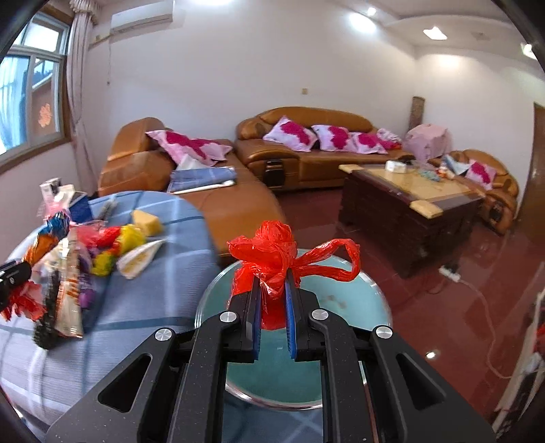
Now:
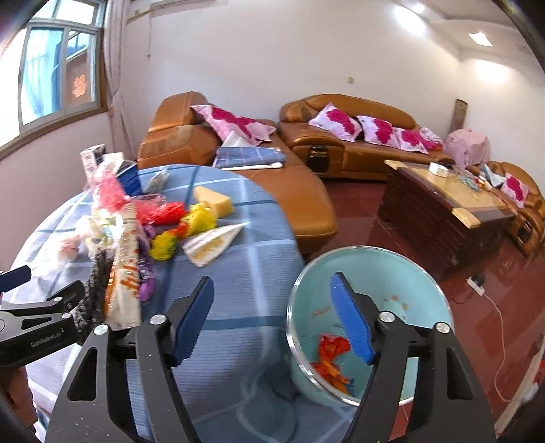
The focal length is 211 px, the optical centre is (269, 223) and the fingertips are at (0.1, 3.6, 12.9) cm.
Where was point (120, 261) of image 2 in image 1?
[66, 276]
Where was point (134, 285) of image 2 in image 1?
[76, 295]
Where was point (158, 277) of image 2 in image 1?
[98, 290]
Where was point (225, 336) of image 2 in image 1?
[135, 335]
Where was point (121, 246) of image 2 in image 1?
[67, 263]
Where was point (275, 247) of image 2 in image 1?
[191, 257]
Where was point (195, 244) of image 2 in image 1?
[125, 260]
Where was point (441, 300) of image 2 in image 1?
[379, 300]
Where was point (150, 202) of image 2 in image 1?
[91, 227]
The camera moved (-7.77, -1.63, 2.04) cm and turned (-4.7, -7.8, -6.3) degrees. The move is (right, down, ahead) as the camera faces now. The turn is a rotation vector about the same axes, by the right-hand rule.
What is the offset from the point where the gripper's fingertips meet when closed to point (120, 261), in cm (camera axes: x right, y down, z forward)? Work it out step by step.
Match in image 1: (66, 276)
Lens distortion: too large to triangulate
Estimated depth ≈ 17.9 cm
Right of the camera ≈ -15.8 cm
Down from the camera ≈ 4.0 cm
From the fingertips = (right, down, depth) − fingertips = (-15.8, 4.0, 17.9) − (0.1, 3.6, 12.9) = (-15.9, 0.4, 5.0) cm
Would the fingertips close on that exact spot? no
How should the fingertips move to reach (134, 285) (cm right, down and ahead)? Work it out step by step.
Match in image 1: (76, 295)
Lens distortion: too large to triangulate
Estimated depth ≈ 17.2 cm
Right of the camera ≈ -13.5 cm
Down from the camera ≈ 6.2 cm
From the fingertips = (right, down, depth) − fingertips = (-13.5, 6.2, 17.2) − (0.1, 3.6, 12.9) = (-13.6, 2.6, 4.3) cm
Would the fingertips close on that exact spot? no
